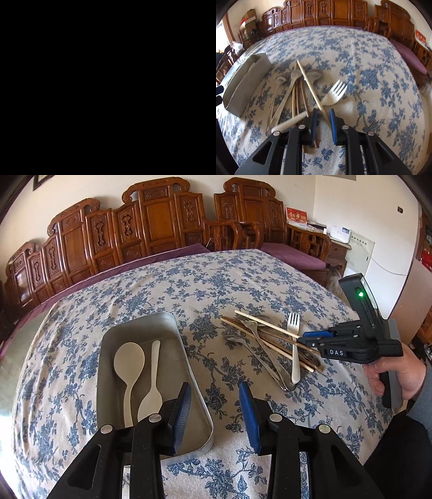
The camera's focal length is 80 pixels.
Operator: From the camera, how far is the white fork @ (331, 94)?
Robot: 14 cm
Operator: From the camera, how far is the pale chopstick @ (310, 86)?
Robot: 15 cm
Operator: From the camera, how far is the spot at (369, 60)?
Robot: 20 cm
